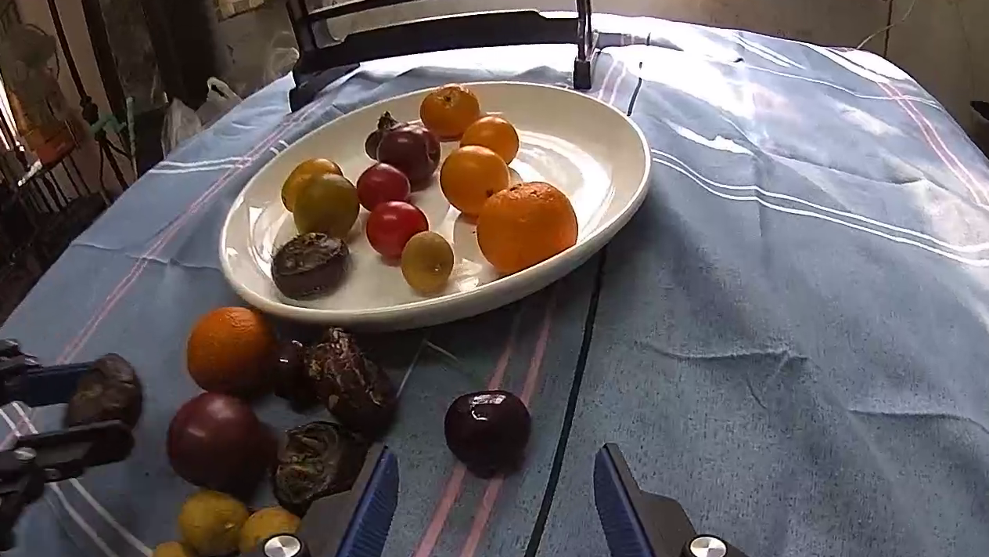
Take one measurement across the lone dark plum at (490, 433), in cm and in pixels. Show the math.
Physical span ≈ 2.9 cm
Edge pixels: (444, 433), (530, 433)
Apparent span = 530 - 444 = 86 px
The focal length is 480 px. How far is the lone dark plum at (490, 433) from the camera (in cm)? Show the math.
Distance = focal length × physical span / apparent span = 480 × 2.9 / 86 = 16.2 cm
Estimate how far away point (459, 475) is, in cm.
16.7
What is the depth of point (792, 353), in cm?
16.1
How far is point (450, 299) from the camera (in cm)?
17.9
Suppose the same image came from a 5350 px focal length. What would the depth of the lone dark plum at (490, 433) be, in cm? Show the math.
Distance = focal length × physical span / apparent span = 5350 × 2.9 / 86 = 180.4 cm
